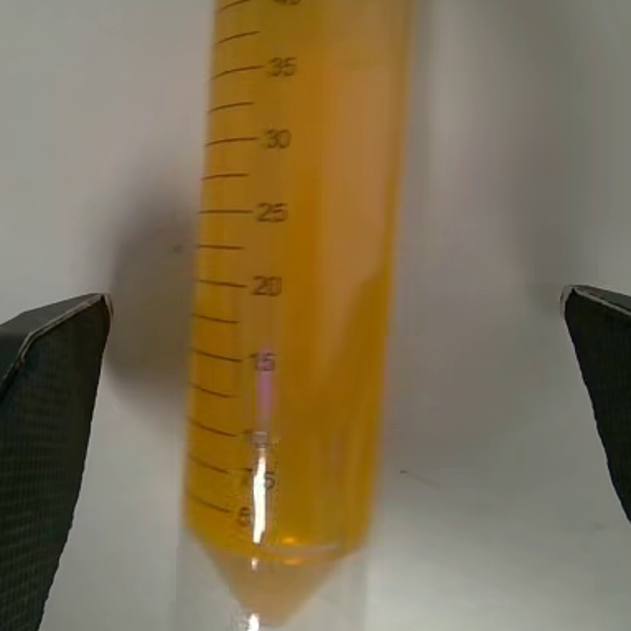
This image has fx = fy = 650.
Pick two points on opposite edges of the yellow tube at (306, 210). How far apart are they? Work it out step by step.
Actual size ≈ 2.9 cm
Edge pixels: (201, 203), (395, 216)
Size in pixels = √((395 − 201)² + (216 − 203)²) = 194 px
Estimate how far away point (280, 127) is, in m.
0.09
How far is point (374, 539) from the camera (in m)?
0.10
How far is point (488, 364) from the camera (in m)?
0.10
